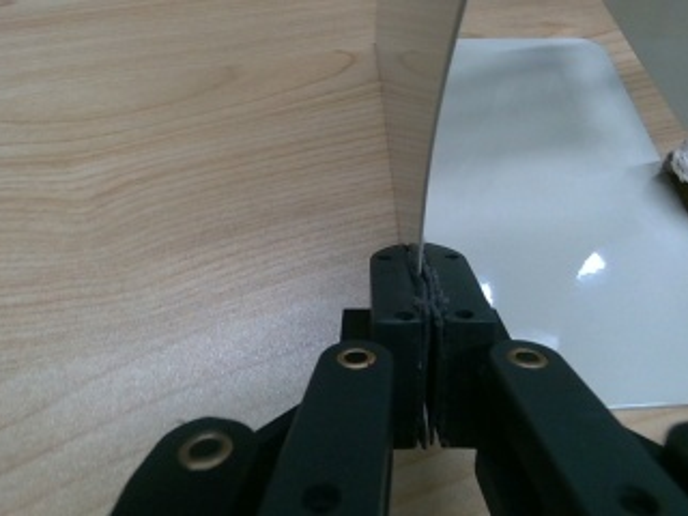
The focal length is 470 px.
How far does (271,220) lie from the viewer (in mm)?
130

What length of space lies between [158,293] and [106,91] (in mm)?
81

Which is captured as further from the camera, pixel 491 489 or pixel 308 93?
pixel 308 93

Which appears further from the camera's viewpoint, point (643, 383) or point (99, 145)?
point (99, 145)

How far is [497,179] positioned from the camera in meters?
0.14

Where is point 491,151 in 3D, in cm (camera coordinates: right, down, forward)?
(4.6, -3.3, 14.4)

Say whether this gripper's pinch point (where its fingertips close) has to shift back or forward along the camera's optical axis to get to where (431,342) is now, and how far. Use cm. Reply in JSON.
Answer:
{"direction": "back", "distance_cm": 3.5}

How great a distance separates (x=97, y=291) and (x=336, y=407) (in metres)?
0.08

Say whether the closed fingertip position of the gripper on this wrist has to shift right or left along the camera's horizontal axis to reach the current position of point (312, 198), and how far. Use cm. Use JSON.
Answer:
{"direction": "left", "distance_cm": 2.4}

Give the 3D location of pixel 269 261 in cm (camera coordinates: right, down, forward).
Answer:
(-1.9, 0.1, 12.3)

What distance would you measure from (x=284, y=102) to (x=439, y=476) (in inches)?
4.73

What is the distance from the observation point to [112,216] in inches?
5.12

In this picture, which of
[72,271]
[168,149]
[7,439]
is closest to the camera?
[7,439]

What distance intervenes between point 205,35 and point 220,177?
0.07 meters

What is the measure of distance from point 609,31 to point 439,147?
0.331ft

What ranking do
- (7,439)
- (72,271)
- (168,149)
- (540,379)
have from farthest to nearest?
(168,149), (72,271), (7,439), (540,379)

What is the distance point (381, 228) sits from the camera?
0.423ft

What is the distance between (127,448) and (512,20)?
0.19 metres

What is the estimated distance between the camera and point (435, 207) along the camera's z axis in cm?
13.3

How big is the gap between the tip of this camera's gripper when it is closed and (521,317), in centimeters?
3.0

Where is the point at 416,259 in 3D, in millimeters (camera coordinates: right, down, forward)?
(15, 0, 93)

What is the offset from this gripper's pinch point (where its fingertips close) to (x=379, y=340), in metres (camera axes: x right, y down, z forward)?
(-0.010, 0.006, -0.036)

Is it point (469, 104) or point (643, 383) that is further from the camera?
point (469, 104)

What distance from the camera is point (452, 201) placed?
13.4 centimetres

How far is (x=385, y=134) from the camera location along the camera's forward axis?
0.15 m

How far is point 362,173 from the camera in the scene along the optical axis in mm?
139

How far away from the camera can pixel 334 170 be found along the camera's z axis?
0.14m
